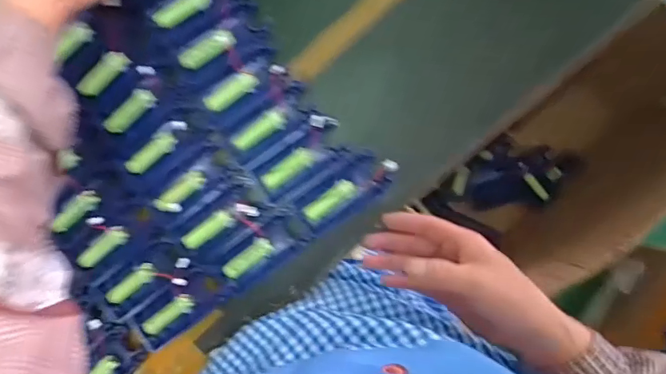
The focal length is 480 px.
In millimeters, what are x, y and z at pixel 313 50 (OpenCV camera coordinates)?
(-19, -129, 458)

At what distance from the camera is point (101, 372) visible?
446 mm

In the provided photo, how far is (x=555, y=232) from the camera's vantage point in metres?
0.721

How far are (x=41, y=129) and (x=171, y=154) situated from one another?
0.147m

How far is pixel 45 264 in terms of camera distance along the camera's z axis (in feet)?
1.003

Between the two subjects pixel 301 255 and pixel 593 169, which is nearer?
pixel 301 255

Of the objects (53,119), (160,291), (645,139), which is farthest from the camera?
(645,139)

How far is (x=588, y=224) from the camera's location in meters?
0.664

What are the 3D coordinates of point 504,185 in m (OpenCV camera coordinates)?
(0.298, -0.002, 0.864)

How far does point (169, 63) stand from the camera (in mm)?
445

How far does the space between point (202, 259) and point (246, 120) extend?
5.45 inches

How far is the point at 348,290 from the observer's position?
17.59 inches

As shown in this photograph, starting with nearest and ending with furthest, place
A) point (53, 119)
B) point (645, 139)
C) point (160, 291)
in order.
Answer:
1. point (53, 119)
2. point (160, 291)
3. point (645, 139)

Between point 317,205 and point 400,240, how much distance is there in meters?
0.082

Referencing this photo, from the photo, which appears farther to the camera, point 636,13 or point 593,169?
point 593,169

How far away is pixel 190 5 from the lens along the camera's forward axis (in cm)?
44.4

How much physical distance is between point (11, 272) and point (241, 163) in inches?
8.68

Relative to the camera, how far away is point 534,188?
0.837 meters

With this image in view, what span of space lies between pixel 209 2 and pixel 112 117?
142 millimetres

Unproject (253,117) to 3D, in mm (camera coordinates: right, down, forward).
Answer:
(-74, -65, 442)

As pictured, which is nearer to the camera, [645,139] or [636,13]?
[636,13]

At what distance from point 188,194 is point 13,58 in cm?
18.8

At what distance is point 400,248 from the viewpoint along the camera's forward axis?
43.4 centimetres
